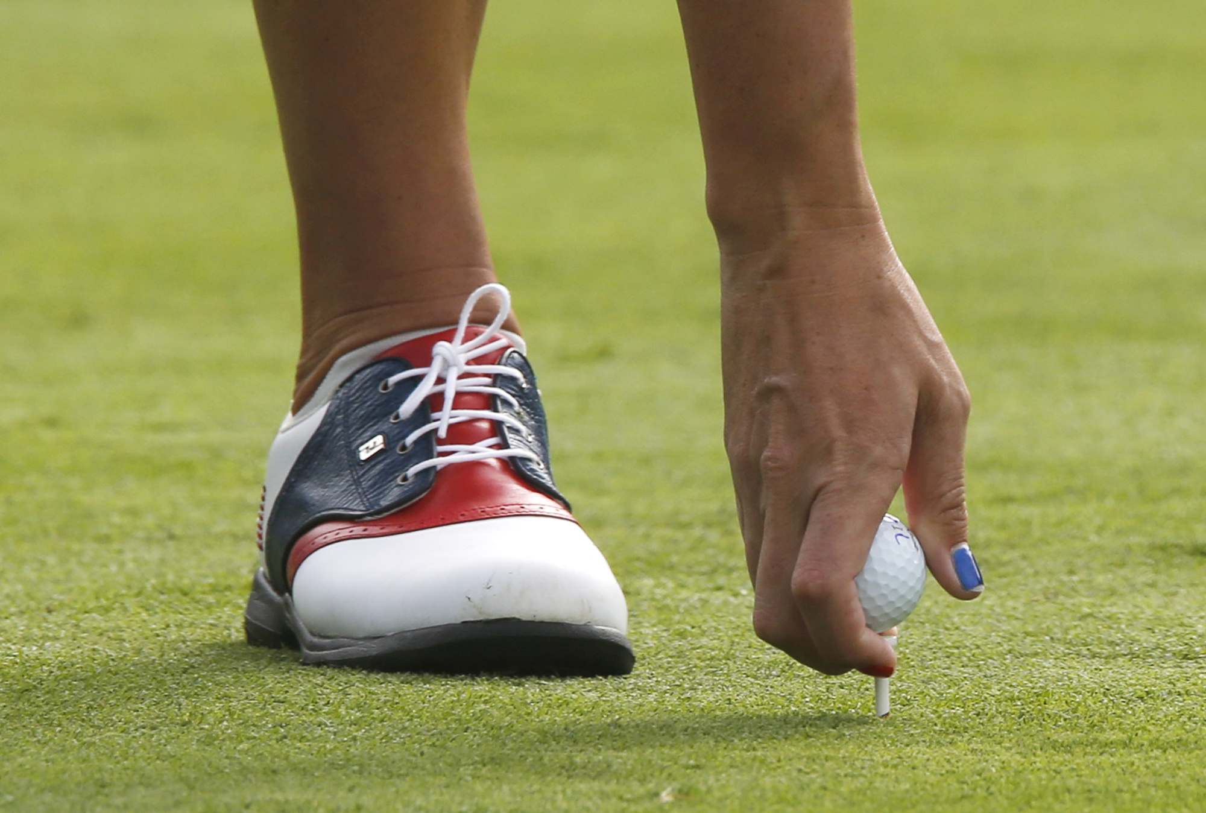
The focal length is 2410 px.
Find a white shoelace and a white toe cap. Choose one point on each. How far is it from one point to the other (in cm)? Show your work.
White shoelace: at (463, 381), depth ≈ 90.7 cm
White toe cap: at (459, 579), depth ≈ 83.5 cm
Gap in the image plane ≈ 6.9 cm
Depth gap = 90.7 - 83.5 = 7.2 cm
Distance = √(gap in the image plane² + depth gap²) = √(6.9² + 7.2²) = 10.0 cm
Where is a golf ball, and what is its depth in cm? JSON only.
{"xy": [891, 575], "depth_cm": 74.4}
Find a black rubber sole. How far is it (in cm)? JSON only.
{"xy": [442, 643], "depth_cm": 82.2}
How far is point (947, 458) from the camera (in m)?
0.751
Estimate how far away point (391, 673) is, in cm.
82.8
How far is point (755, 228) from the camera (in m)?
0.760
